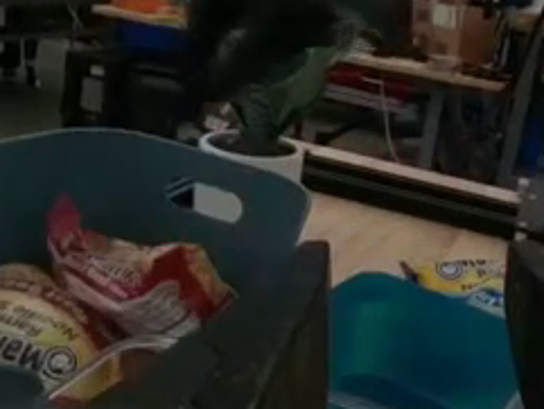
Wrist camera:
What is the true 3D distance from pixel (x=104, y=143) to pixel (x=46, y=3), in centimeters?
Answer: 304.8 cm
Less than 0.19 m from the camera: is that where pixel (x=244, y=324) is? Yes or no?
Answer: Yes
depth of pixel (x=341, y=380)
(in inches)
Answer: 17.4 in
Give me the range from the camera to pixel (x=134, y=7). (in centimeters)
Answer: 289.8 cm
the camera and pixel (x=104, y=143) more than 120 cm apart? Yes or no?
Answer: No
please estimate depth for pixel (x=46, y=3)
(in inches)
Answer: 130.1 in
